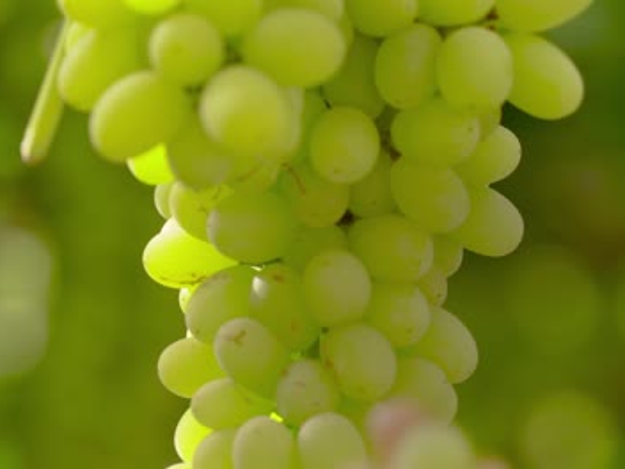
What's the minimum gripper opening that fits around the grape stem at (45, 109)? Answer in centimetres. around 0.6 cm
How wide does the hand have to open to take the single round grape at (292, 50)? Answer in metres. around 0.016 m
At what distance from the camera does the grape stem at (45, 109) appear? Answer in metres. around 0.520 m
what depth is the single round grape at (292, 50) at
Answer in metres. around 0.490 m
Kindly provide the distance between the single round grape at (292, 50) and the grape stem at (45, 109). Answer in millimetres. around 61 mm
